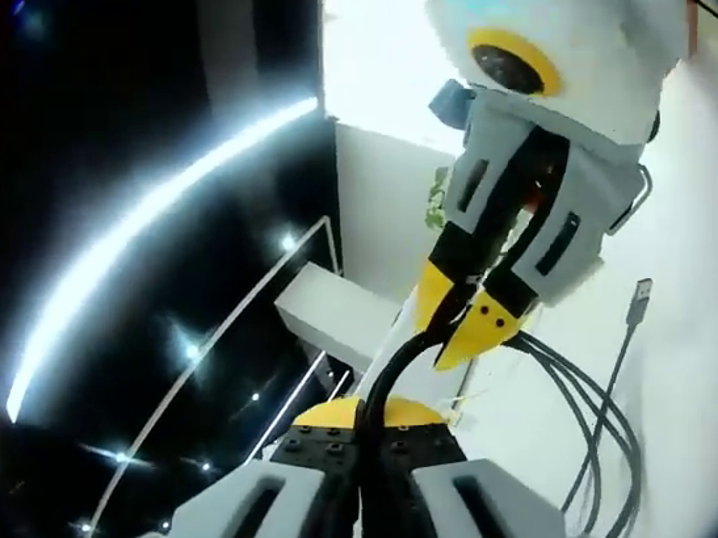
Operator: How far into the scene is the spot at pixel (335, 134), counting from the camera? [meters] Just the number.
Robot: 3.09
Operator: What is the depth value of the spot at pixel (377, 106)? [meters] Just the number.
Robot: 2.45
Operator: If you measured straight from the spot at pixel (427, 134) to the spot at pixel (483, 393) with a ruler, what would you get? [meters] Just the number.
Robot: 2.51
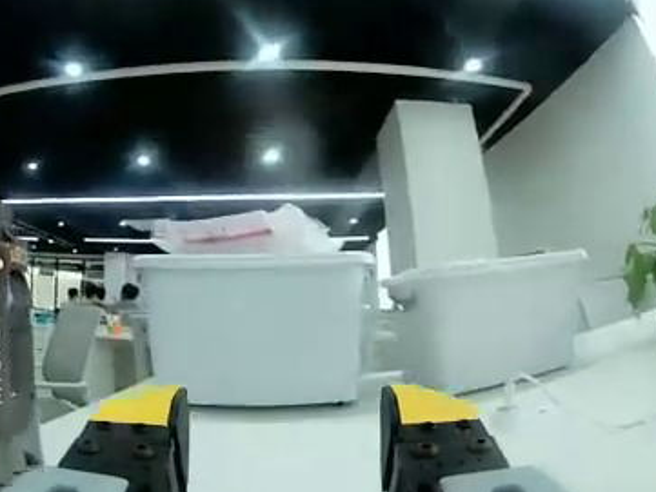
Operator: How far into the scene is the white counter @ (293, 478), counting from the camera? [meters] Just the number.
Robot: 0.35
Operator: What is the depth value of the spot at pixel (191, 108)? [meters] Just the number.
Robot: 3.35
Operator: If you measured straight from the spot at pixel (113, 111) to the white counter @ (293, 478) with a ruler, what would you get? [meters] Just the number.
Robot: 3.89
